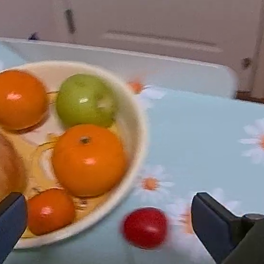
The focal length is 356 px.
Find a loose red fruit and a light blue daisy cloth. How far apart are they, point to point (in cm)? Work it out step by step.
Loose red fruit: pixel (145, 227), depth ≈ 23.6 cm
Light blue daisy cloth: pixel (244, 179), depth ≈ 27.6 cm
Offset in the image plane ≈ 9.1 cm
Depth offset = 27.6 − 23.6 = 4.0 cm
Total distance = √(offset in the image plane² + depth offset²) = √(9.1² + 4.0²) = 9.9 cm
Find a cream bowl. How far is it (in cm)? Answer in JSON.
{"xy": [139, 127], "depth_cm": 28.5}
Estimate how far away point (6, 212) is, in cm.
11.3
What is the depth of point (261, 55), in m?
1.24
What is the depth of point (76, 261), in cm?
24.5
